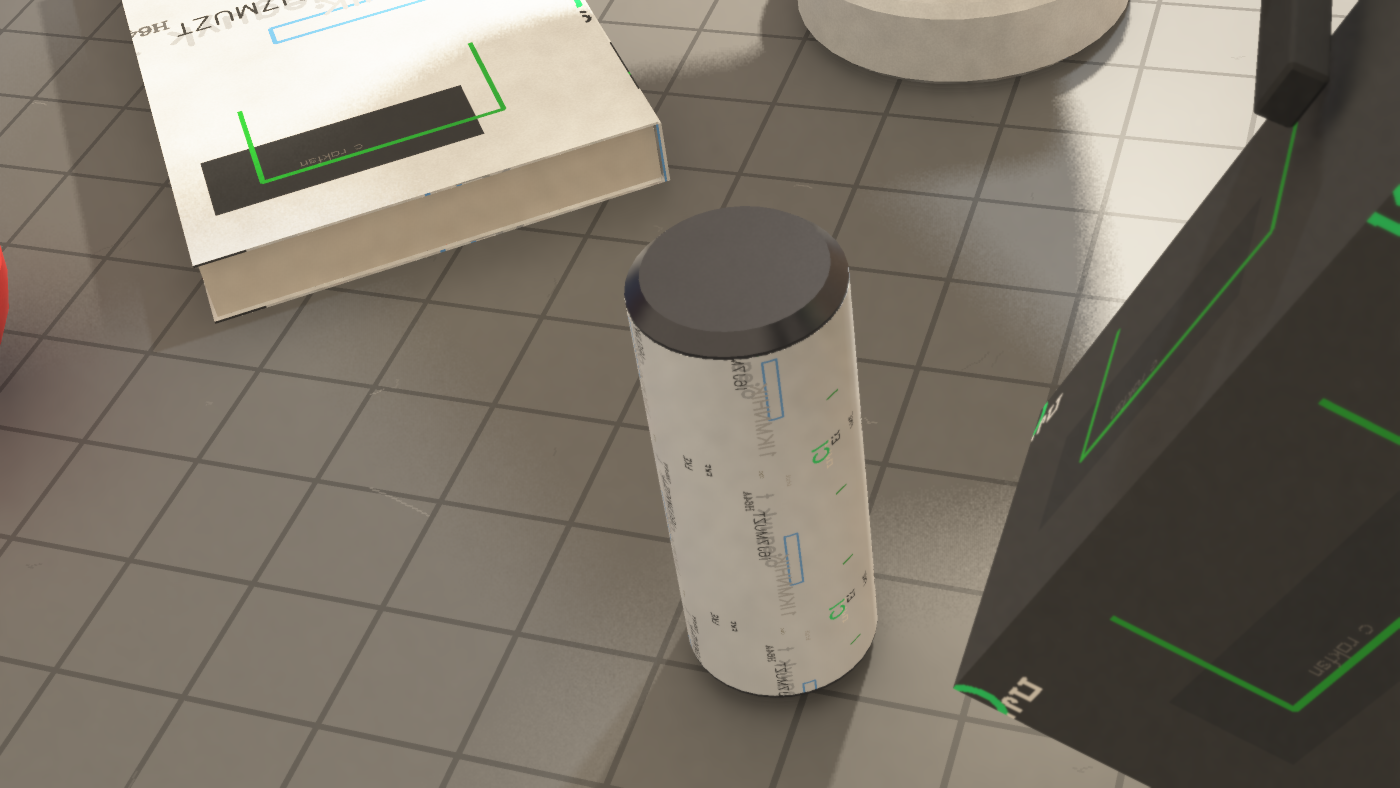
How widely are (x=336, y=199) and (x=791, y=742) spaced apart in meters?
0.268

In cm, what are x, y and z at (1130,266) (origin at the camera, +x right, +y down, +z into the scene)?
(14.2, -4.2, 63.5)

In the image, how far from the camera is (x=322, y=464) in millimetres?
612

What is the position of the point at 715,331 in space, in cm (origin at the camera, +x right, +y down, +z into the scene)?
(0.3, -1.4, 43.5)

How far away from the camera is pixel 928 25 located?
2.293 ft

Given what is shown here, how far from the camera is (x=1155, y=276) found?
0.318 m

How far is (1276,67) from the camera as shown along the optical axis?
257 mm

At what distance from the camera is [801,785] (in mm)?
504

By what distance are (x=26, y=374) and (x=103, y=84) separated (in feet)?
0.572

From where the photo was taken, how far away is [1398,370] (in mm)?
237

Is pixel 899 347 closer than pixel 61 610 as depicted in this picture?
No

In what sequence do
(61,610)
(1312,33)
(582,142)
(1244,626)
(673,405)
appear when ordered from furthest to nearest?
(582,142) > (61,610) > (673,405) > (1244,626) > (1312,33)

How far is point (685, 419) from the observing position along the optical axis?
0.454 m

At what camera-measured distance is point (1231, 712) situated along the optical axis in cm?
29.5

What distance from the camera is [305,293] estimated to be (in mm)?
673

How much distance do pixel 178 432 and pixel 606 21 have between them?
25.6 cm

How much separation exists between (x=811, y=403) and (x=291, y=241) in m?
0.273

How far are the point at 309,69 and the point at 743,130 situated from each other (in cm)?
16.6

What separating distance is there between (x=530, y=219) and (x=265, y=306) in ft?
0.320

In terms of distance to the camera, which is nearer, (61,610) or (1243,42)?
(61,610)

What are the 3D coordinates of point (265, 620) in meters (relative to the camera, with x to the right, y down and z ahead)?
(-0.128, 0.067, 0.567)

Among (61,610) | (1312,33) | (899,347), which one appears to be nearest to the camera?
(1312,33)

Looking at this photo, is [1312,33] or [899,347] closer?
[1312,33]
